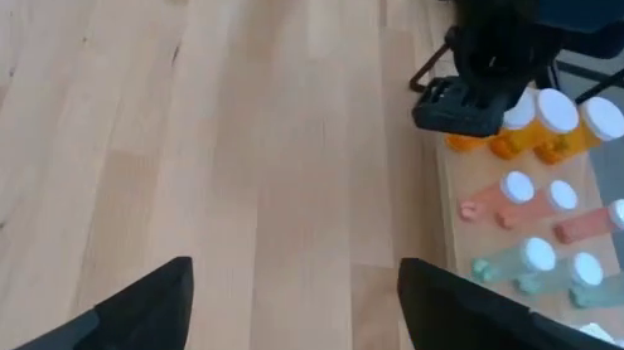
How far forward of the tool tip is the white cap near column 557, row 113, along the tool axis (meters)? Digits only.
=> 0.28
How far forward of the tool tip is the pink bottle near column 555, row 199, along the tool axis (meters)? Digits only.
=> 0.23
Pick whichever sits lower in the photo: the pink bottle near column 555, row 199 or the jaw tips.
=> The jaw tips
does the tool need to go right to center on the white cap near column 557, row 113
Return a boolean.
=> True
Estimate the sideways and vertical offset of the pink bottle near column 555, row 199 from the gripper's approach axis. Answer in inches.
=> 9 to the right and 2 down
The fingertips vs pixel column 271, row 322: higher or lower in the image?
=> Higher
